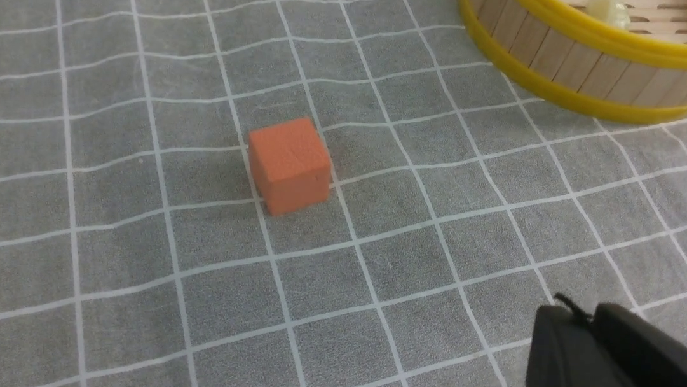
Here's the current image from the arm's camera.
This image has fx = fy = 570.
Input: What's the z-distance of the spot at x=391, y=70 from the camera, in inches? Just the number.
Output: 15.4
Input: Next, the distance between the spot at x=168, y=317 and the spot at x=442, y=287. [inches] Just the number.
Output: 5.5
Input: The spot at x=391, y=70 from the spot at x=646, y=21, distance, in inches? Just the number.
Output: 7.7
